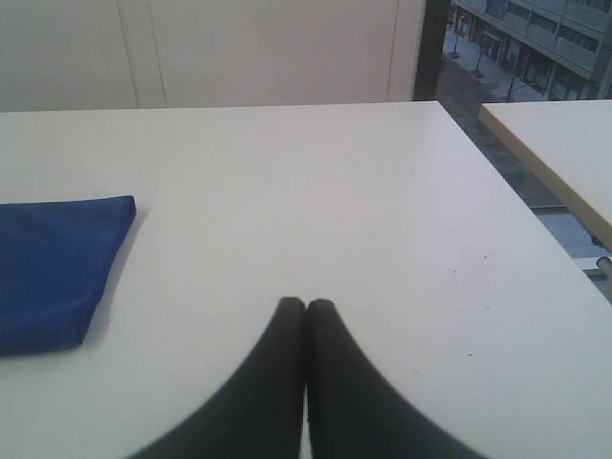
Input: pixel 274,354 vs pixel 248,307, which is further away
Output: Given pixel 274,354 and pixel 248,307, the farther one from the lens is pixel 248,307.
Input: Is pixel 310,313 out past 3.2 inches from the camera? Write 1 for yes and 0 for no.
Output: 1
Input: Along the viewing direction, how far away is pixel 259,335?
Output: Measured from the camera, pixel 259,335 is 13.7 inches away.
